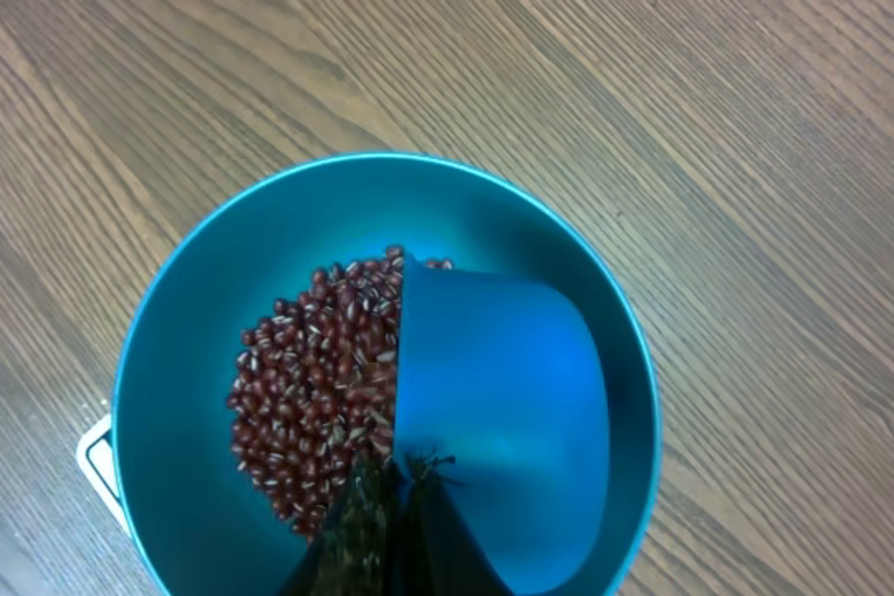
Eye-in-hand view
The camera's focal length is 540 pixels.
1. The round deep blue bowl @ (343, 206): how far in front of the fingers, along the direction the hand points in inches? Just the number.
4.7
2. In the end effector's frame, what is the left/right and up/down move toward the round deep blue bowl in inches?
left 1.0, then up 0.8
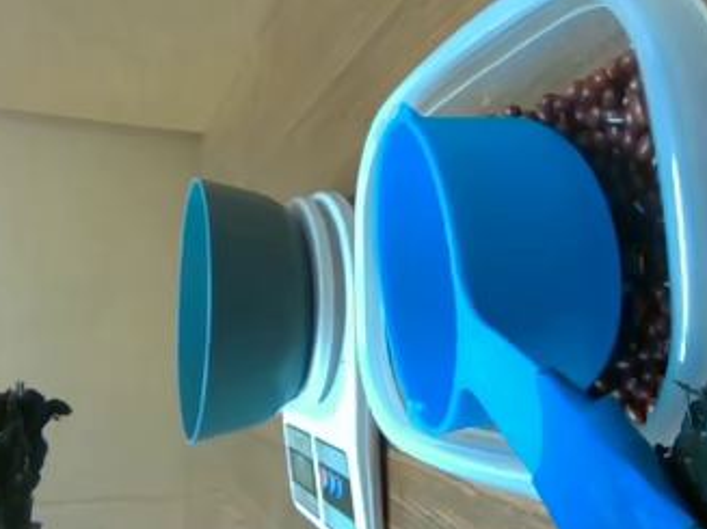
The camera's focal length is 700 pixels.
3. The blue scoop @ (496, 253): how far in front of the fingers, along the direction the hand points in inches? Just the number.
2.7
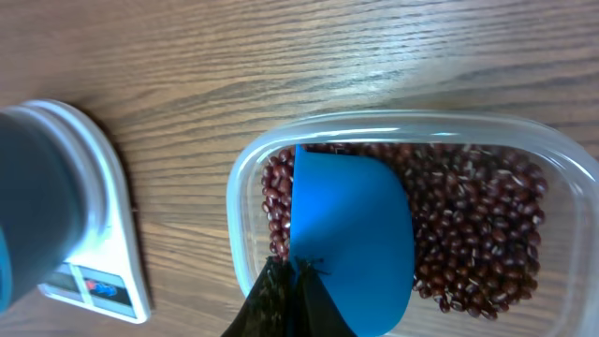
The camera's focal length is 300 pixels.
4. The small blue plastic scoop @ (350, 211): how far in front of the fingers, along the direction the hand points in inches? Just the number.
0.9
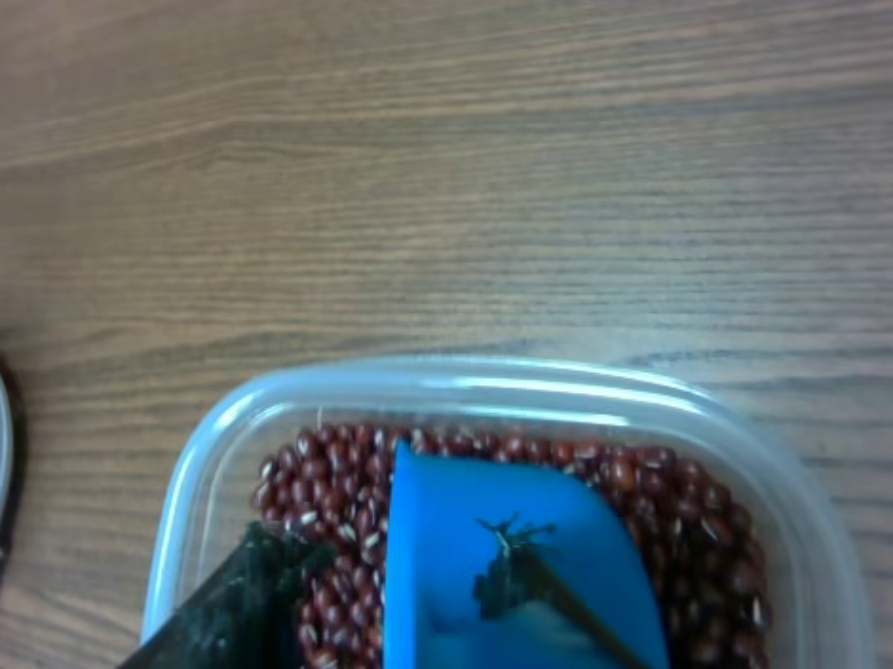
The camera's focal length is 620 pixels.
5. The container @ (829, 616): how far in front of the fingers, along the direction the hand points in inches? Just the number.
1.9
